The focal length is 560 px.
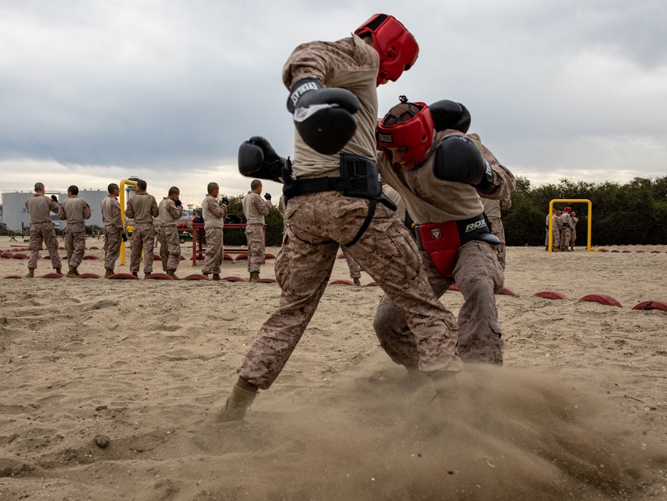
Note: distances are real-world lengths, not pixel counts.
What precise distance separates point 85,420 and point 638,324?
4902 mm

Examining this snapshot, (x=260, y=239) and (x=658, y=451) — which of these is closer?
(x=658, y=451)

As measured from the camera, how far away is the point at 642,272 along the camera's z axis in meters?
11.5

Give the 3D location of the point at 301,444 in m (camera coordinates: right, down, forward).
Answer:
(-0.16, 0.93, 2.69)

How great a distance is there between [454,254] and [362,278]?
28.2 ft

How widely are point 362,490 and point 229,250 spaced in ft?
45.5

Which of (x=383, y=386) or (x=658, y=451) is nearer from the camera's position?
(x=658, y=451)

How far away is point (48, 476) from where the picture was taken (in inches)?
94.9

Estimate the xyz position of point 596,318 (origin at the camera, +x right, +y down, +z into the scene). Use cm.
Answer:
(273, 70, 581)

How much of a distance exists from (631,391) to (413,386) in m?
1.33

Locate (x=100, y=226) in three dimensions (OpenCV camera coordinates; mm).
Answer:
(-26254, -2713, 62874)

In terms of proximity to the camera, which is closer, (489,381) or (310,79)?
(310,79)

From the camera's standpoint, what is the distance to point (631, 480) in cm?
234

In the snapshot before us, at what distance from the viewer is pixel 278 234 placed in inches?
864

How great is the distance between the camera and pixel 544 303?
693 cm

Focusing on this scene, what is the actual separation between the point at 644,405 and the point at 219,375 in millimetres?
2739

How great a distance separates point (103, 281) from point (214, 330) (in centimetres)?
571

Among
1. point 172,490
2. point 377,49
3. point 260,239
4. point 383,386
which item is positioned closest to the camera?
point 172,490

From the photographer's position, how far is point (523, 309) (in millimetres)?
6486

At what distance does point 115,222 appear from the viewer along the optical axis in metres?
12.2

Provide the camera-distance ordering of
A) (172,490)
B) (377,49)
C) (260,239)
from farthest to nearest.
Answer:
(260,239)
(377,49)
(172,490)

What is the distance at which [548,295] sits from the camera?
738 cm

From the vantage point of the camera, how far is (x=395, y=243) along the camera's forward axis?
8.71ft
